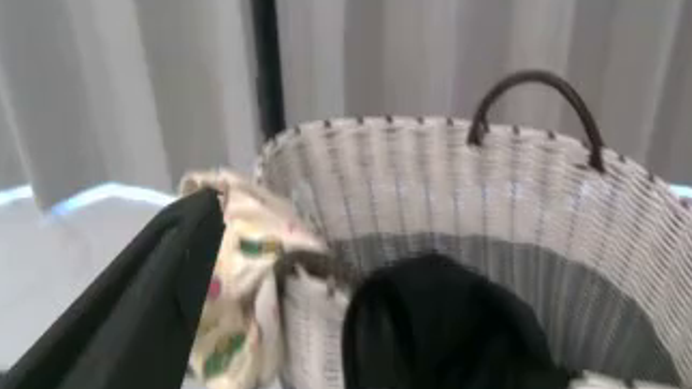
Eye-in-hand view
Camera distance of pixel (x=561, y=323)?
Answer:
Maybe 31.4 in.
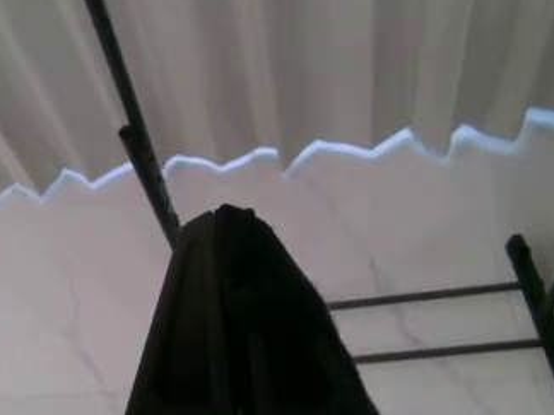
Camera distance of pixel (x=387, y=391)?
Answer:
Maybe 49.0 in.
